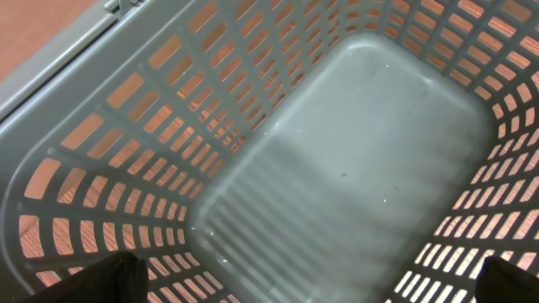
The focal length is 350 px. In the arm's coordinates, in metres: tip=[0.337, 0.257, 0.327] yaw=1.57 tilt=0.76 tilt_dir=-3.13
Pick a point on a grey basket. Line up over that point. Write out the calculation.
Grey basket: pixel (124, 170)
Going straight down, the gripper lands at: (307, 263)
Offset right in the image ≈ -0.127 m
Offset up in the image ≈ 0.061 m
Image right, in the arm's axes = (cos(yaw), sin(yaw)) = (cos(1.57), sin(1.57)) = (0.001, 1.000)
Image up, in the arm's axes = (-sin(yaw), cos(yaw)) = (-1.000, 0.001)
Move = offset right × image right + offset up × image up = -0.127 × (0.001, 1.000) + 0.061 × (-1.000, 0.001) = (-0.061, -0.127) m
Goal = tip + move = (0.337, 0.257) + (-0.061, -0.127) = (0.276, 0.130) m
Distance to move = √((-0.061)² + (-0.127)²) = 0.141 m
Lined up to begin with (within 0.02 m)? 0.141 ≥ 0.02, so no
